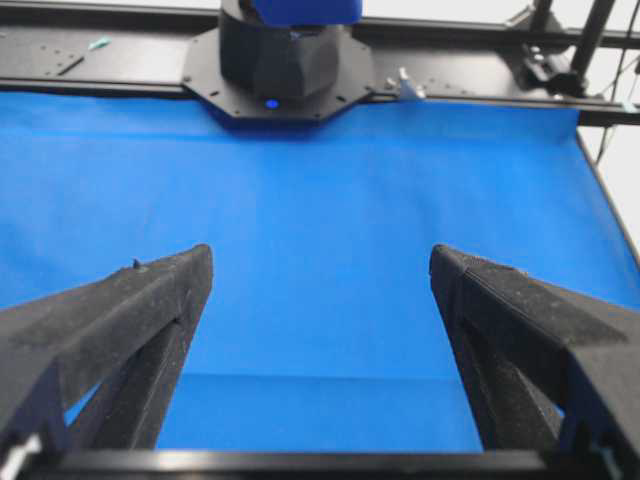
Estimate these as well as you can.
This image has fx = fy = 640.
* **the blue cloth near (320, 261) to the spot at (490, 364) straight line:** 37cm
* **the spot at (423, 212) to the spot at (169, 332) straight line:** 43cm
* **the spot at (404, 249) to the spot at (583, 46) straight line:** 37cm
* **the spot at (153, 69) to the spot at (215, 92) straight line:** 11cm
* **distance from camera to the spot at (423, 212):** 55cm
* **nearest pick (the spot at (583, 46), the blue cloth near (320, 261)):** the blue cloth near (320, 261)
